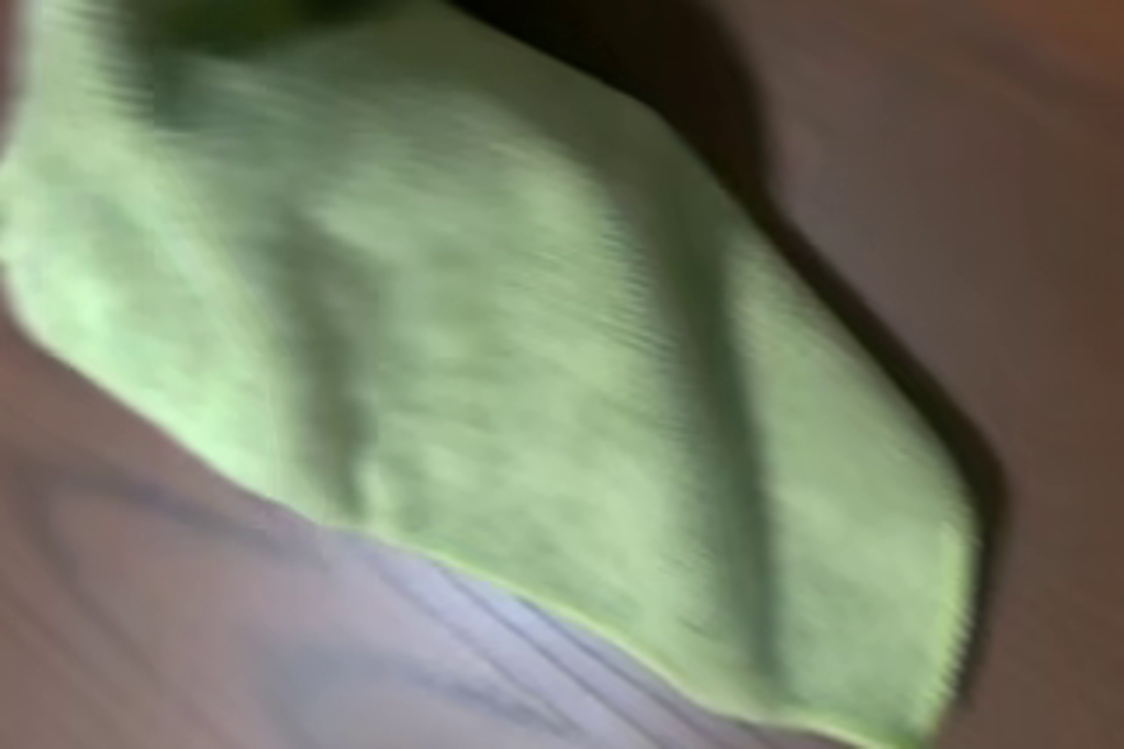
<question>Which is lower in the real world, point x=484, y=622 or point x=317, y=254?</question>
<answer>point x=484, y=622</answer>
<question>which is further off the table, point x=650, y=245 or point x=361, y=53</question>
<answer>point x=361, y=53</answer>
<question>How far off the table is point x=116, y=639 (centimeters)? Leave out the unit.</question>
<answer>0.0</answer>
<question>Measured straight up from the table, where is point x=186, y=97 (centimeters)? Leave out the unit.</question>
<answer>7.5</answer>
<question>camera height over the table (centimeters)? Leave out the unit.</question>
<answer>23.1</answer>
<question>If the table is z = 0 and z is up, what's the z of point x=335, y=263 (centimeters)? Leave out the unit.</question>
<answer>4.7</answer>
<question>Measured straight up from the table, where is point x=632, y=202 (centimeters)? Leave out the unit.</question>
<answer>2.7</answer>
